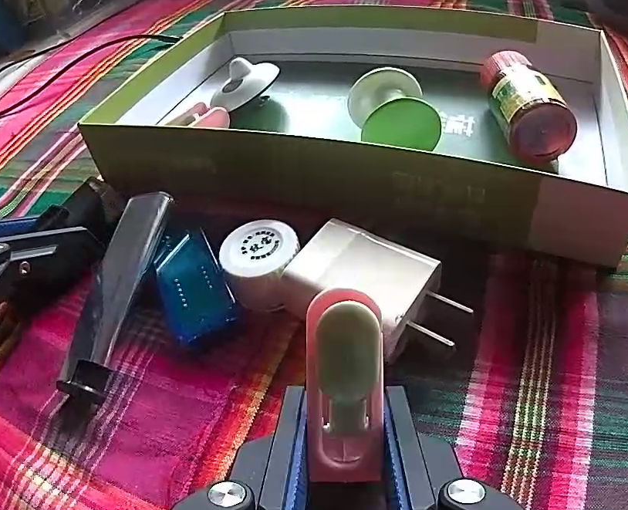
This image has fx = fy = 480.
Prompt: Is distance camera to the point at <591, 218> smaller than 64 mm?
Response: no

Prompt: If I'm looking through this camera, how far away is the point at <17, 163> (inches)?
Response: 10.7 in

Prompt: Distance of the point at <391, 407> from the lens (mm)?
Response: 106 mm

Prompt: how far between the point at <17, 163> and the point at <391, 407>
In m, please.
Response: 0.292 m

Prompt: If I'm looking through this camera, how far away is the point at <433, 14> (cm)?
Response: 24.4 cm

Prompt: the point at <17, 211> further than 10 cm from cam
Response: yes

